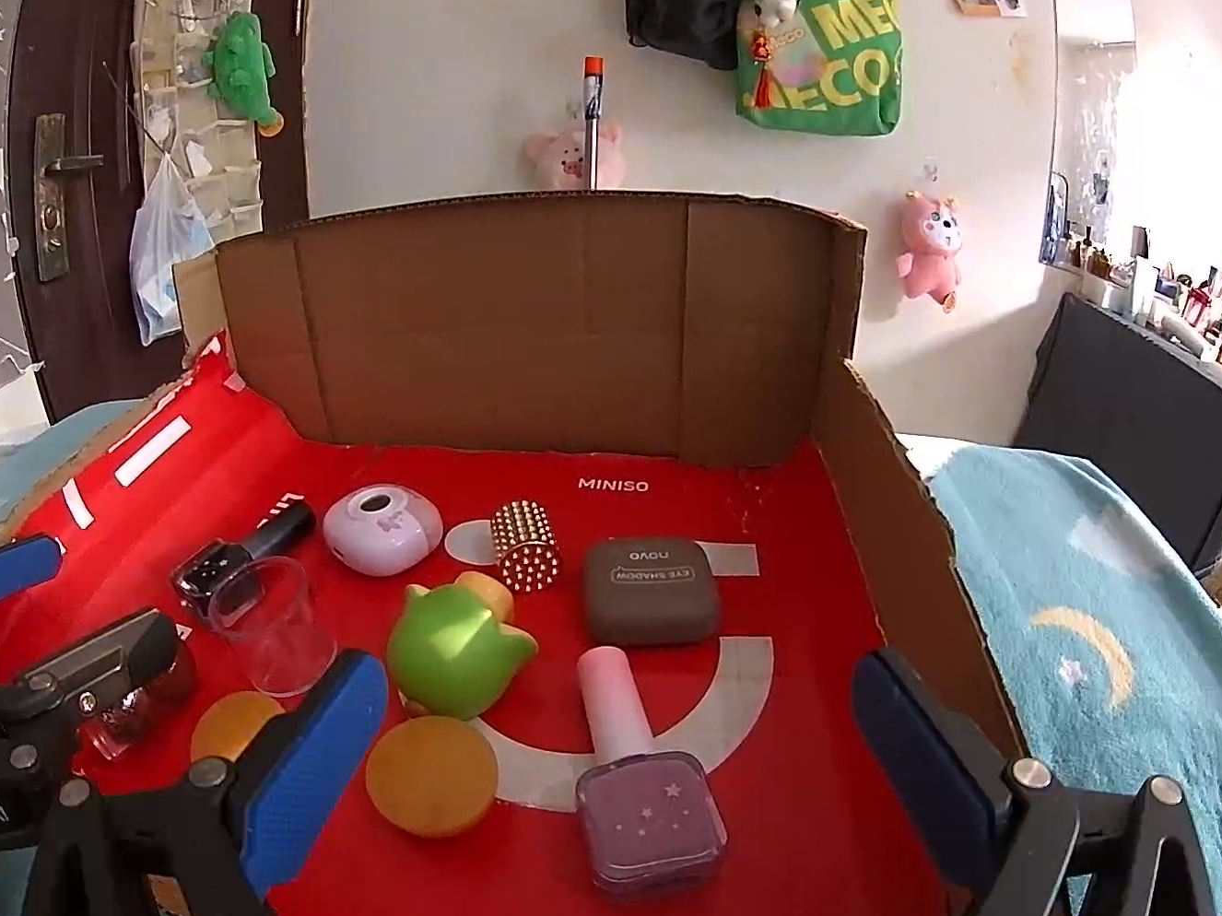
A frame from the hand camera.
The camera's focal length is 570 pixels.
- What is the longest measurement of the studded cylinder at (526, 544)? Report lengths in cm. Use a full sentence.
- End to end, the studded cylinder at (526, 544) spans about 3.7 cm.
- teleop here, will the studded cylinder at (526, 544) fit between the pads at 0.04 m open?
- Yes
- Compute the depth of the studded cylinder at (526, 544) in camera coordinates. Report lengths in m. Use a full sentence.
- The range from the camera to the studded cylinder at (526, 544) is 0.214 m.
